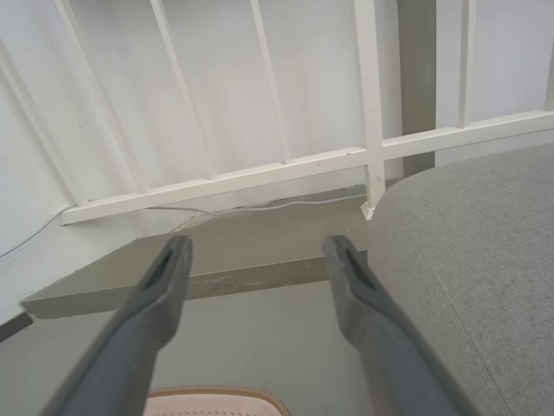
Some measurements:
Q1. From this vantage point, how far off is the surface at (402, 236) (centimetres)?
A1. 41.3 cm

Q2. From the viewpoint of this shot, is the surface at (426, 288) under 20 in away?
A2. yes

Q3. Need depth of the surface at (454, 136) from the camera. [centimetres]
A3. 78.9 cm

